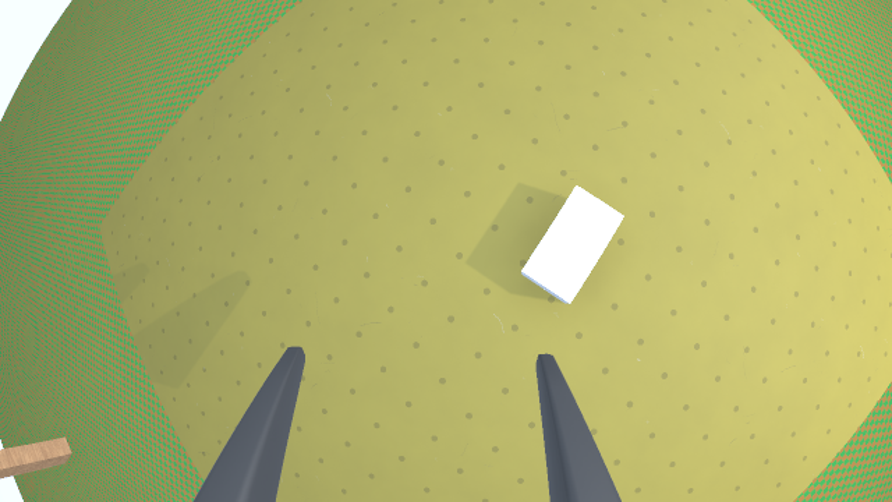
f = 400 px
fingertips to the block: 7.2 in
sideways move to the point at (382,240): 2.0 in left
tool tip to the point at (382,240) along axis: 8.1 in
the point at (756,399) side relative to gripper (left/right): right
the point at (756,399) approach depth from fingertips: 1.9 in
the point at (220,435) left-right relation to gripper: left
